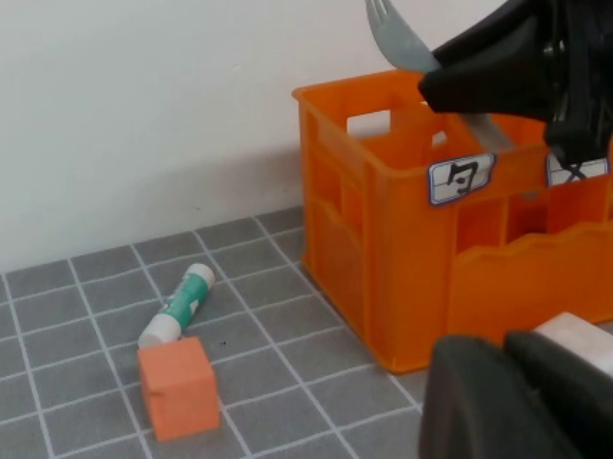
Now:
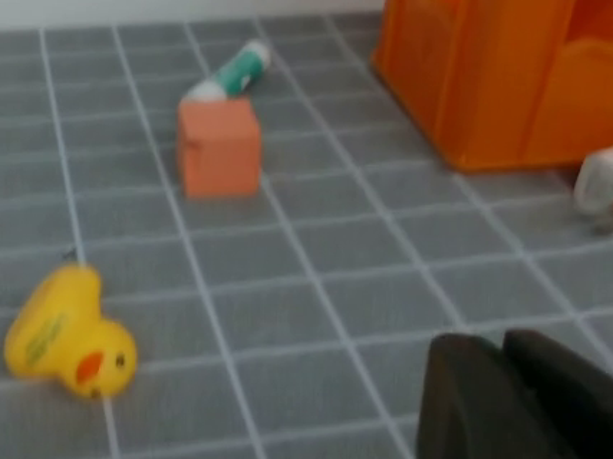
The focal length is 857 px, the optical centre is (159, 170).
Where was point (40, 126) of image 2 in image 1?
[15, 382]
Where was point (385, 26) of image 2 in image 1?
[307, 233]
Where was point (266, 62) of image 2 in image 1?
[210, 281]
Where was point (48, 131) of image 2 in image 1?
[23, 386]
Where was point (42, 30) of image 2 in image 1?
[4, 275]
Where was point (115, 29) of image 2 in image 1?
[70, 262]
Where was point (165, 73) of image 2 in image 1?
[122, 303]
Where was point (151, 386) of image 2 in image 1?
out of view
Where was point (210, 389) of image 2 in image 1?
out of view
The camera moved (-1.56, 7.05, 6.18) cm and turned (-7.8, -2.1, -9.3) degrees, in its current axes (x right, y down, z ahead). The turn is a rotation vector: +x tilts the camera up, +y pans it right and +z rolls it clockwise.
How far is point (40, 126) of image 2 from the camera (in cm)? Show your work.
In image 1: (15, 382)
Lens distortion: small
Without the rotation = (15, 382) rotated by (7.8, 2.1, 9.3) degrees = (28, 239)
Parallax in y = 239 - 126 = 113 px
Pixels from centre = 239 - 170 = 69 px
Depth = (focal length × move down - pixels from centre × move ahead) / parallax = (857 × 7.05 - 69 × 6.18) / 113 = (6041.85 - 426.42) / 113 = 5615.43 / 113 = 49.7 cm
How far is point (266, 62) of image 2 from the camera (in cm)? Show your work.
In image 1: (210, 281)
Lens distortion: small
Without the rotation = (210, 281) rotated by (7.8, 2.1, 9.3) degrees = (232, 174)
Parallax in y = 174 - 62 = 112 px
Pixels from centre = 174 - 170 = 4 px
Depth = (focal length × move down - pixels from centre × move ahead) / parallax = (857 × 7.05 - 4 × 6.18) / 112 = (6041.85 - 24.72) / 112 = 6017.13 / 112 = 53.7 cm
